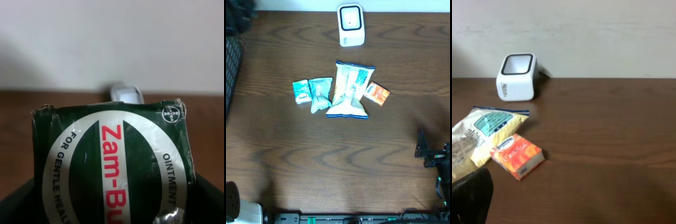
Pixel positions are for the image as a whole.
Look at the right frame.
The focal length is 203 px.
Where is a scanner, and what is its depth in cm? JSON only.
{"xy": [516, 76], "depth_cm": 48.5}
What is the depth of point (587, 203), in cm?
26.5
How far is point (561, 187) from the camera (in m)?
0.29
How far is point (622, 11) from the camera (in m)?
0.51
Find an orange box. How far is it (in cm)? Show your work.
Location: (517, 155)
Edge pixels: (503, 166), (532, 143)
Apparent size = sqrt((532 - 503)^2 + (166 - 143)^2) = 37 px
Real size ≈ 5.3 cm
Distance from the camera = focal length * real size / apparent size = 203 * 5.3 / 37 = 29.1 cm
